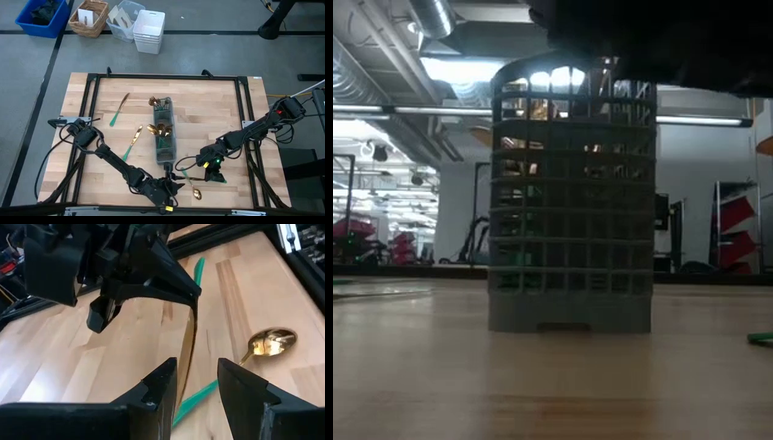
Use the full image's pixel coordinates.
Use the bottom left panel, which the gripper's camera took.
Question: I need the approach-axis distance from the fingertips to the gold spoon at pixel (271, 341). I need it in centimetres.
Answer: I'd say 7.9 cm.

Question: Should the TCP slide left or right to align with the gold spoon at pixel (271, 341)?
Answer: That's right.

